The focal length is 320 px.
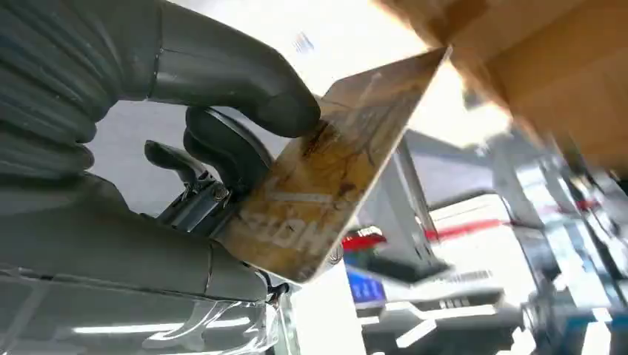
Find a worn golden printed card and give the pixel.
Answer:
(334, 178)

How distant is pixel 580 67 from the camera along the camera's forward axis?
0.142m

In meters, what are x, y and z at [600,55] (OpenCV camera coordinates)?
(0.123, -0.054, 0.137)

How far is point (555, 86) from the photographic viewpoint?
148mm

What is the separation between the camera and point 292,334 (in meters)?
3.027

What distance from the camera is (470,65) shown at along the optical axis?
14.8cm

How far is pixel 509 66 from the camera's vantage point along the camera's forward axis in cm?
16.5

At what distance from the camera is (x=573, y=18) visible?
0.478 ft

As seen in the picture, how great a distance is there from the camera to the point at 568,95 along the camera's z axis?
0.151 m

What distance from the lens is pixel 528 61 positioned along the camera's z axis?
159 millimetres
